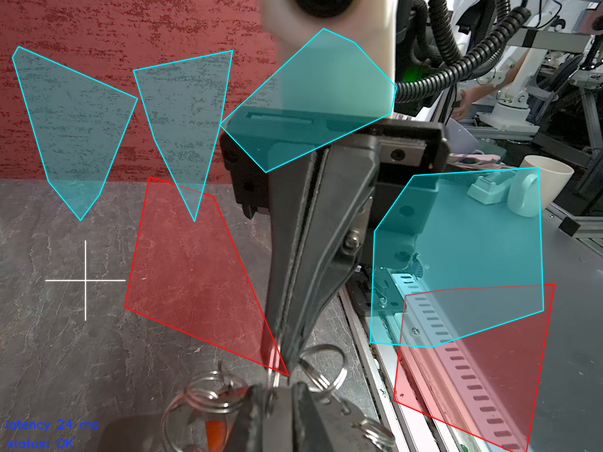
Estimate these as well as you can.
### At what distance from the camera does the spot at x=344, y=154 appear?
12.0 cm

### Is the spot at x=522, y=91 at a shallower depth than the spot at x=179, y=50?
No

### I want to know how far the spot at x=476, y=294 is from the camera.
46.5 cm

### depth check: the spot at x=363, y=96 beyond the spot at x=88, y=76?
No

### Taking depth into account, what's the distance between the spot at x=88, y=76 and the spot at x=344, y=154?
64.7 cm

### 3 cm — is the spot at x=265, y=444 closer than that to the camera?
No

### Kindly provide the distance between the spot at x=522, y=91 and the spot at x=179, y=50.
116.2 cm

